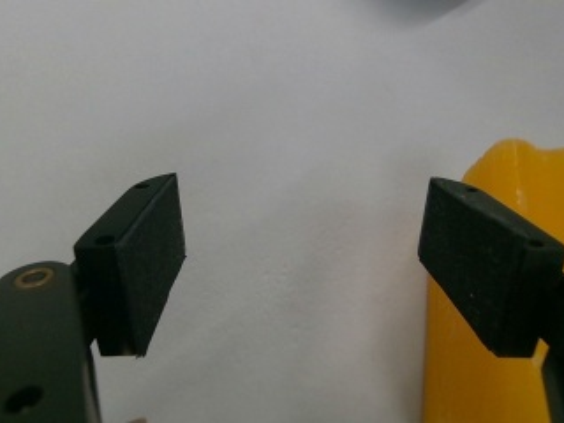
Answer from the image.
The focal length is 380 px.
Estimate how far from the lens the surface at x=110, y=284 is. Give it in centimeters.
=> The z-distance from the camera to the surface at x=110, y=284 is 7.2 centimeters.
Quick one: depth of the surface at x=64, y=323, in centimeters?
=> The surface at x=64, y=323 is at a depth of 6.0 centimeters.
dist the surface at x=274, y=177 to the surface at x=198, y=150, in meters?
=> The surface at x=274, y=177 and the surface at x=198, y=150 are 0.043 meters apart.
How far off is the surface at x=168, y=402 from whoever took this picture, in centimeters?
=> The surface at x=168, y=402 sits 15.1 centimeters from the camera.
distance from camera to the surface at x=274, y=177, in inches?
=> In camera coordinates, the surface at x=274, y=177 has a depth of 7.9 inches.
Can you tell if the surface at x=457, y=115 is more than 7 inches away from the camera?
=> yes
